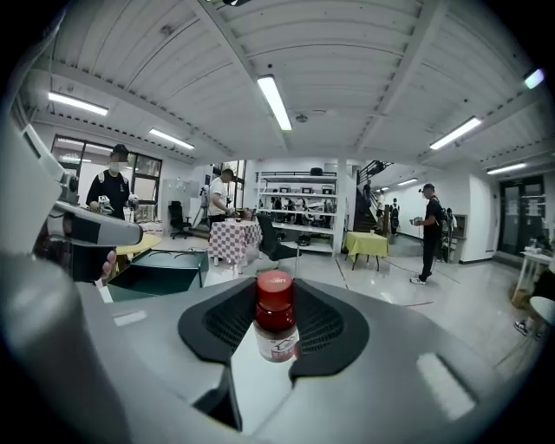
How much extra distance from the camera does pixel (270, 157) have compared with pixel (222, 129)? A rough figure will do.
About 1.1 m.
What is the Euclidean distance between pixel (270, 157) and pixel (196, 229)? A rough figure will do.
About 3.4 m.
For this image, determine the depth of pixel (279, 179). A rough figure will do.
About 3.3 m.
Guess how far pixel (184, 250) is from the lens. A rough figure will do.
About 2.7 m.
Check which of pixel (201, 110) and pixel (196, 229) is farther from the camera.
Pixel (196, 229).
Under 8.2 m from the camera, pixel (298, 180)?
Yes.
